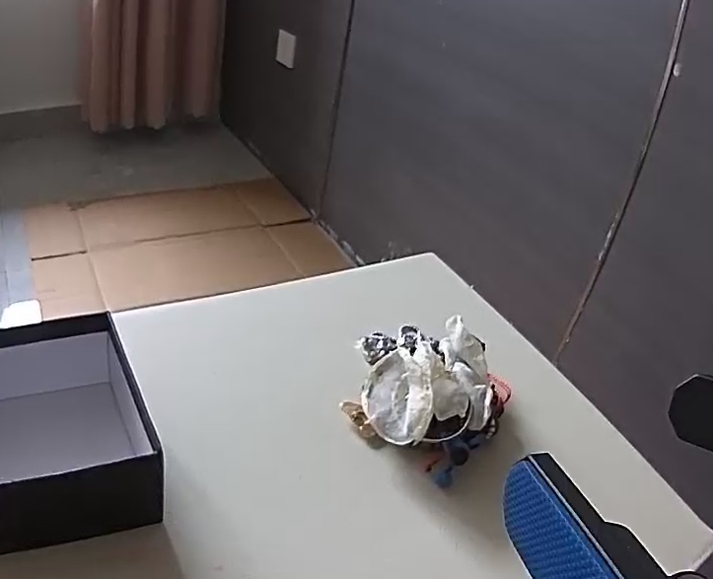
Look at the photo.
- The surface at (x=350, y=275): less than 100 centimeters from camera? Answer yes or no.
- Yes
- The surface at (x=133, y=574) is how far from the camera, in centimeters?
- 26 centimeters
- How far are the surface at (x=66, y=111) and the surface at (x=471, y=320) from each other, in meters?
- 1.60 meters
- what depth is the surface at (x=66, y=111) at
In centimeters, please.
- 164 centimeters
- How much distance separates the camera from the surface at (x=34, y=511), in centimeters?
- 24 centimeters
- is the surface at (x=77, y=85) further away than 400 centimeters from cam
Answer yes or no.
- No
